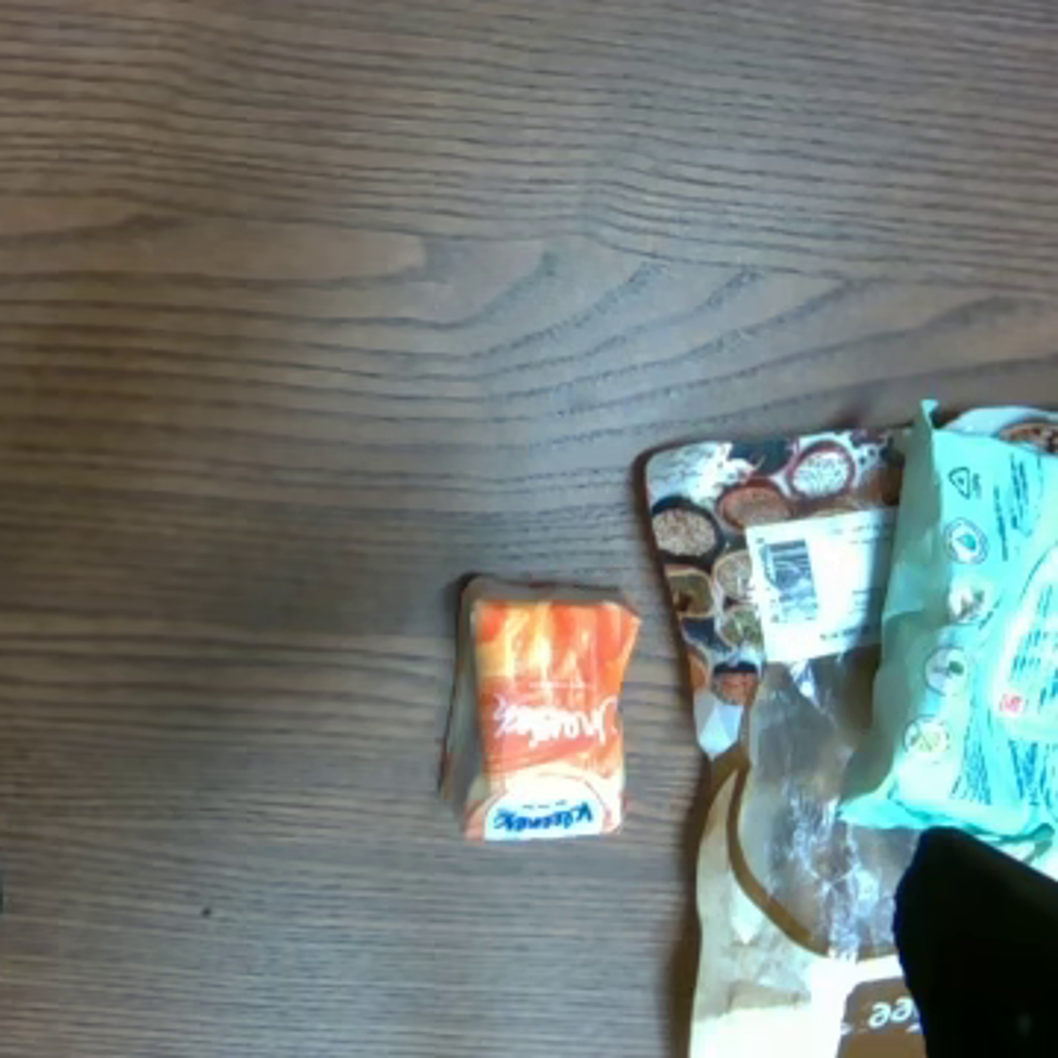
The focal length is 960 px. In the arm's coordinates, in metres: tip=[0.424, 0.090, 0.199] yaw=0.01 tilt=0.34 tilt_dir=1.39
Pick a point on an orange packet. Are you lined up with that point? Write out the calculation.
Orange packet: at (548, 636)
Going straight down, the gripper lands at: (390, 560)
Error right in the picture ≈ 0.044 m
Error up in the picture ≈ -0.017 m
Picture right, in the arm's axes = (cos(yaw), sin(yaw)) = (cos(0.01), sin(0.01)) = (1.000, 0.010)
Picture up, in the arm's axes = (-sin(yaw), cos(yaw)) = (-0.010, 1.000)
Move = error right × picture right + error up × picture up = 0.044 × (1.000, 0.010) + (-0.017) × (-0.010, 1.000) = (0.044, -0.017) m
New position = tip + move = (0.424, 0.090) + (0.044, -0.017) = (0.468, 0.073) m
Distance to move = √(0.044² + (-0.017)²) = 0.047 m
Lined up (within 0.02 m)? 0.047 ≥ 0.02, so no
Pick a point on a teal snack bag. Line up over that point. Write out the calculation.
Teal snack bag: at (1018, 501)
Going straight down, the gripper lands at: (390, 560)
Error right in the picture ≈ 0.172 m
Error up in the picture ≈ 0.023 m
Picture right, in the arm's axes = (cos(yaw), sin(yaw)) = (cos(0.01), sin(0.01)) = (1.000, 0.010)
Picture up, in the arm's axes = (-sin(yaw), cos(yaw)) = (-0.010, 1.000)
Move = error right × picture right + error up × picture up = 0.172 × (1.000, 0.010) + 0.023 × (-0.010, 1.000) = (0.172, 0.025) m
New position = tip + move = (0.424, 0.090) + (0.172, 0.025) = (0.596, 0.115) m
Distance to move = √(0.172² + 0.025²) = 0.174 m
Lined up already (within 0.02 m)? 0.174 ≥ 0.02, so no
